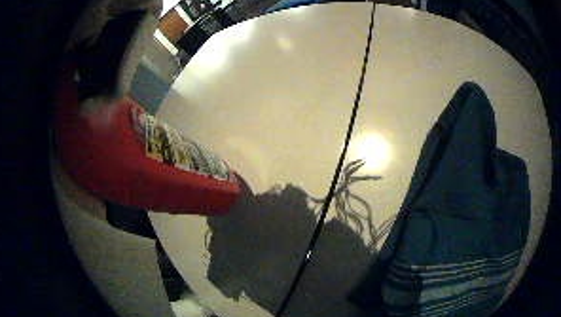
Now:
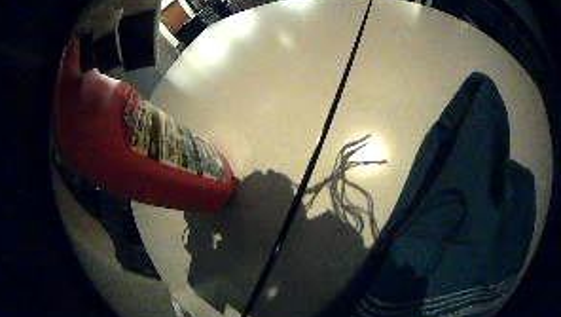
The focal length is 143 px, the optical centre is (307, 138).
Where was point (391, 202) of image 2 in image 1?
[402, 193]
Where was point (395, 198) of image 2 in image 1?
[404, 190]
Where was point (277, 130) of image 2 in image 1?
[295, 138]
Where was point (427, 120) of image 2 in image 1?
[428, 120]
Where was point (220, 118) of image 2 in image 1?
[236, 130]
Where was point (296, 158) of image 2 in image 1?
[316, 163]
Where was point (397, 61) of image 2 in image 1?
[396, 67]
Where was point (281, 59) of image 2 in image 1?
[289, 71]
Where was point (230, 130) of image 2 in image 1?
[248, 141]
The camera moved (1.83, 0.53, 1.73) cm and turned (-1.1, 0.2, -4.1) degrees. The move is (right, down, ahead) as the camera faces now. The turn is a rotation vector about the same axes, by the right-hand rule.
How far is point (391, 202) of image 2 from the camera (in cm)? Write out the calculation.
Match in image 1: (402, 193)
Lens distortion: too large to triangulate
Estimated depth ≈ 10.5 cm
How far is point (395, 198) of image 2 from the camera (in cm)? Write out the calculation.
Match in image 1: (404, 190)
Lens distortion: too large to triangulate
Estimated depth ≈ 10.5 cm
